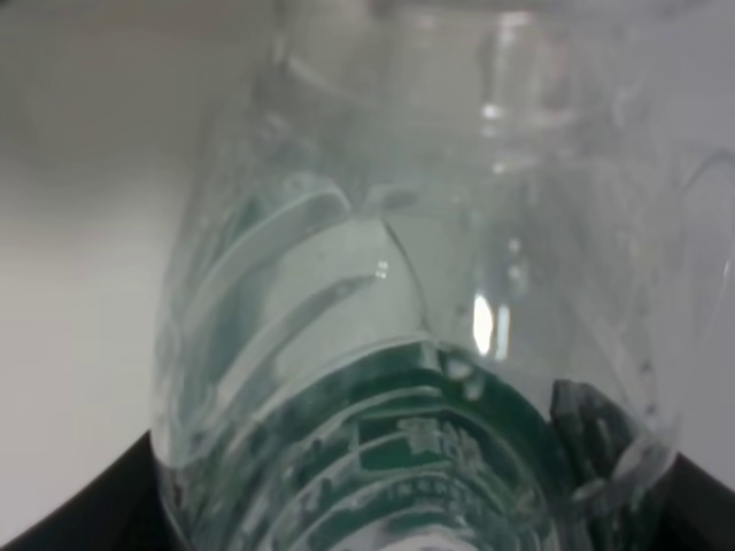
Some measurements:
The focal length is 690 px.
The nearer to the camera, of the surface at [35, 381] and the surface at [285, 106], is the surface at [35, 381].
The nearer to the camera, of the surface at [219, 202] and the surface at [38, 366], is the surface at [38, 366].
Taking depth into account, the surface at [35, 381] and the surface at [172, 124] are 8cm apart.
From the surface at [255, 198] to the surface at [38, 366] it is 8cm.
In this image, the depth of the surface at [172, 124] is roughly 19cm.
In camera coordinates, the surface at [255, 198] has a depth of 22cm.
